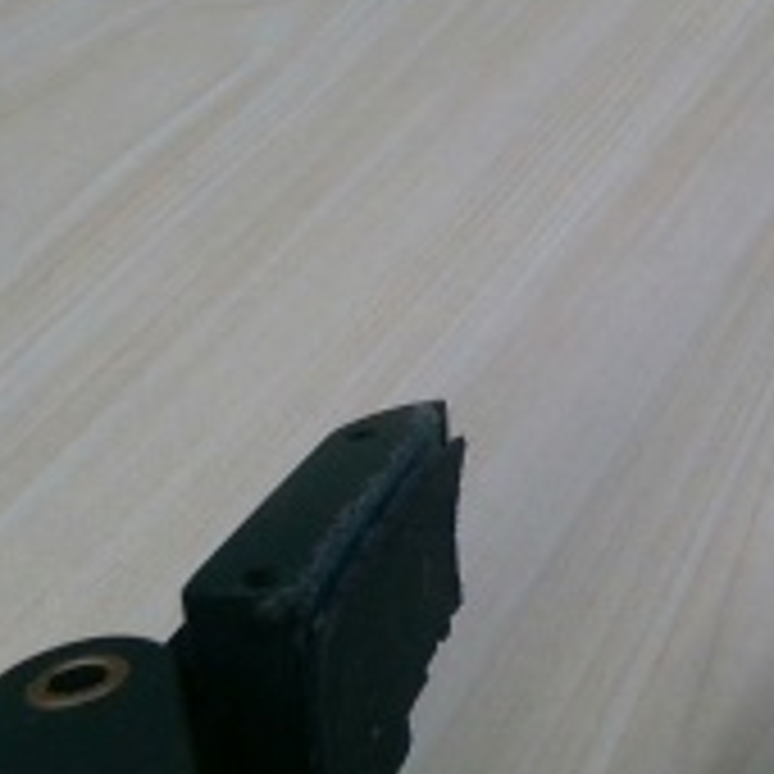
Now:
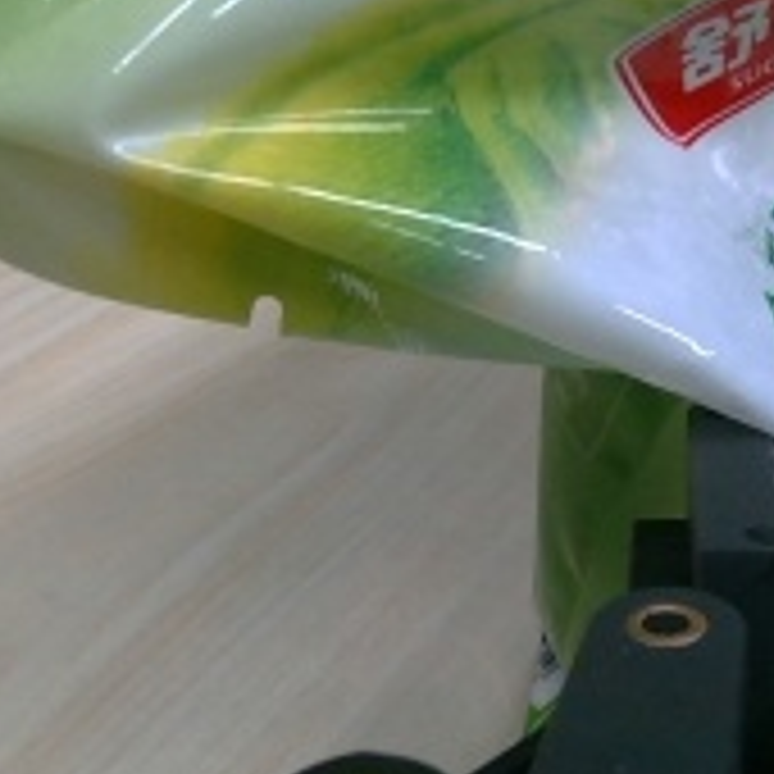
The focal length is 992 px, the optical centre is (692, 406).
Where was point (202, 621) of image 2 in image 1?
[135, 209]
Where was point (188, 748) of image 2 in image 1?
[133, 297]
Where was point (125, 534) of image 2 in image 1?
[60, 155]
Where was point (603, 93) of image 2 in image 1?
out of view
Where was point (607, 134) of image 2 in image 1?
out of view
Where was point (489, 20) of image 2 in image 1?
out of view
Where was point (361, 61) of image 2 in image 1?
out of view
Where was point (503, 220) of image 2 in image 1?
out of view
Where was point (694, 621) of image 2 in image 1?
on the gripper
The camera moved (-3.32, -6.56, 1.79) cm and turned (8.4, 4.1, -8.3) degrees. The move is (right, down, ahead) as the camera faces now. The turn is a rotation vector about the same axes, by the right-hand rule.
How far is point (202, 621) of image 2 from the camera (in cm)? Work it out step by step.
Same point in image 1: (135, 209)
Lens distortion: small
Without the rotation = (135, 209) rotated by (-8.4, -4.1, 8.3) degrees = (78, 267)
Shift in y = 267 - 621 = -354 px
Pixels from centre = 267 - 406 = -139 px
Depth = (focal length * move down - pixels from centre * move ahead) / shift = (992 * (-6.56) - (-139) * 1.79) / (-354) = (-6507.52 - (-248.81)) / (-354) = -6258.71 / (-354) = 17.7 cm
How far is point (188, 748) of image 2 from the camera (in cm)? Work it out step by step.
Same point in image 1: (133, 297)
Lens distortion: small
Without the rotation = (133, 297) rotated by (-8.4, -4.1, 8.3) degrees = (55, 354)
Shift in y = 354 - 748 = -394 px
Pixels from centre = 354 - 406 = -52 px
Depth = (focal length * move down - pixels from centre * move ahead) / shift = (992 * (-6.56) - (-52) * 1.79) / (-394) = (-6507.52 - (-93.08)) / (-394) = -6414.44 / (-394) = 16.3 cm
